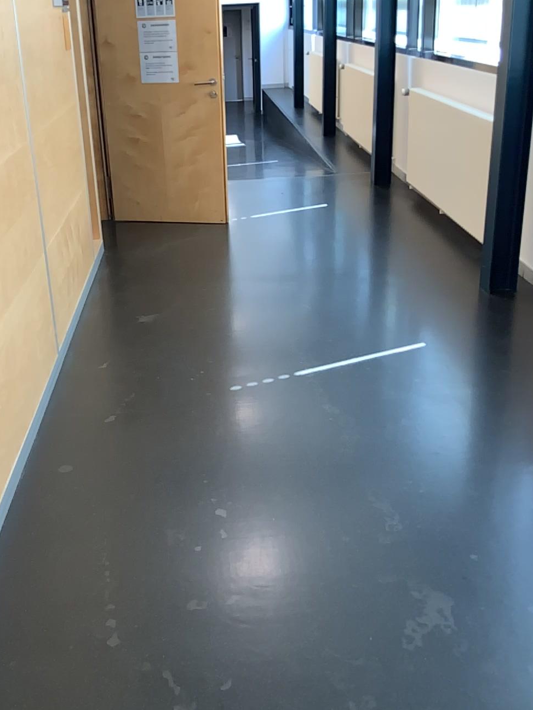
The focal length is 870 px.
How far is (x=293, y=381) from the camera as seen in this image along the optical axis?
3.84 metres

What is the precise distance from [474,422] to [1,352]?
1.80 metres

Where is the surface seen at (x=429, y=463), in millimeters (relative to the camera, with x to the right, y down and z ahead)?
(578, 389, 3142)

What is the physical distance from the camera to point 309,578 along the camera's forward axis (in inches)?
99.6

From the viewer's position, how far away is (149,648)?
89.0 inches

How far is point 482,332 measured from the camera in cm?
437

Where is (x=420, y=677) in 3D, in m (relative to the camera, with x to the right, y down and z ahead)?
(0.38, 0.79, 2.15)

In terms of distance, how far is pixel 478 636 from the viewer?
2281 mm

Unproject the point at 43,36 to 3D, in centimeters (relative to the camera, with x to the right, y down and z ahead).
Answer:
(-104, -149, 403)

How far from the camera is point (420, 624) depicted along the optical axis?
7.65ft

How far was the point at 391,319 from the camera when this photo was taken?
4.55m

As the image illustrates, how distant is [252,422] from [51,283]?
1.19m

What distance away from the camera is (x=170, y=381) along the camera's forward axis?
3.87 meters

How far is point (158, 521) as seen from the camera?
9.25ft

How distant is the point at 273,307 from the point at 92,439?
1681mm

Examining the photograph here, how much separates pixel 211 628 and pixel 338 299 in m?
2.79
